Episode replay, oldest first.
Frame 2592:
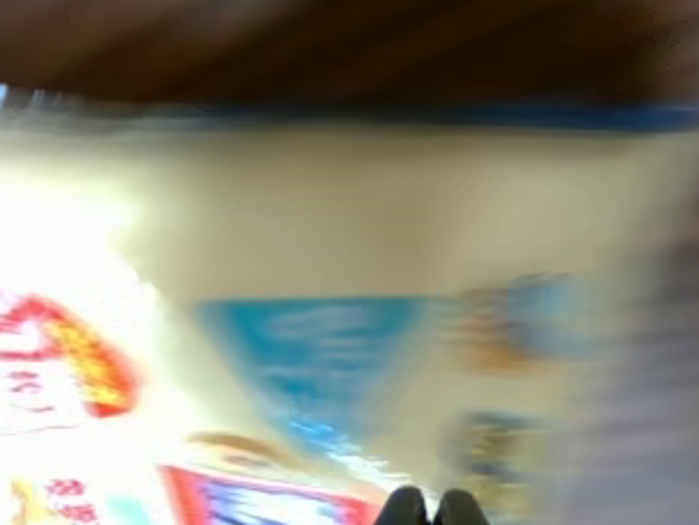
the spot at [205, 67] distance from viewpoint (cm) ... 12.3
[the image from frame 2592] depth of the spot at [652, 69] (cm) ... 10.9
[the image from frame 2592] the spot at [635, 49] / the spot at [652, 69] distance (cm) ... 0.4
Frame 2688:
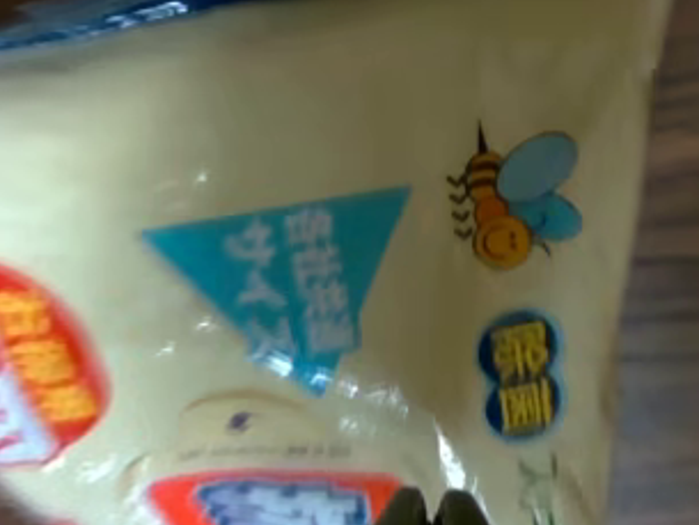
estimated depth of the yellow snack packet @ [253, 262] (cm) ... 9.9
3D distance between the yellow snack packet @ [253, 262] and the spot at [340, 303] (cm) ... 1.3
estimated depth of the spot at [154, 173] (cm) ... 9.9
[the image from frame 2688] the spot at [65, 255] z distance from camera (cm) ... 10.5
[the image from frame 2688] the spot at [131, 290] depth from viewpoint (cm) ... 10.6
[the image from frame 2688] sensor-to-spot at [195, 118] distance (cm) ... 9.5
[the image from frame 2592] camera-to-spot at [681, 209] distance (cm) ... 11.9
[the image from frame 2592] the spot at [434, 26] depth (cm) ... 11.3
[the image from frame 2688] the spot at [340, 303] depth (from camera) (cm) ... 9.9
